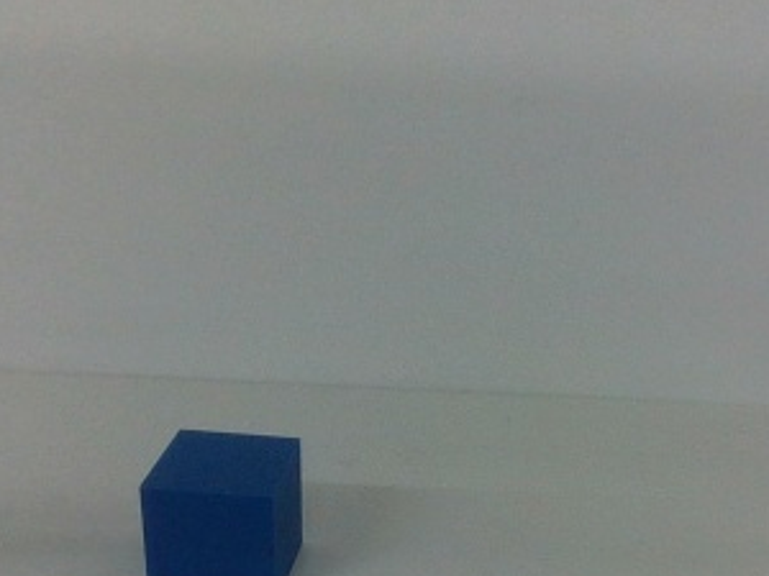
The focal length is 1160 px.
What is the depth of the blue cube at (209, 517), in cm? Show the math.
Real span ≈ 6.3 cm
Endpoints: (142, 513), (301, 524)
Span in pixels = √((301 − 142)² + (524 − 513)²) = 159 px
Depth = focal length × real span / span in pixels = 1160 × 6.3 / 159 = 46.0 cm
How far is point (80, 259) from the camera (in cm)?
62.1
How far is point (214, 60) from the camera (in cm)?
57.6
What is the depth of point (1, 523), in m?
0.50
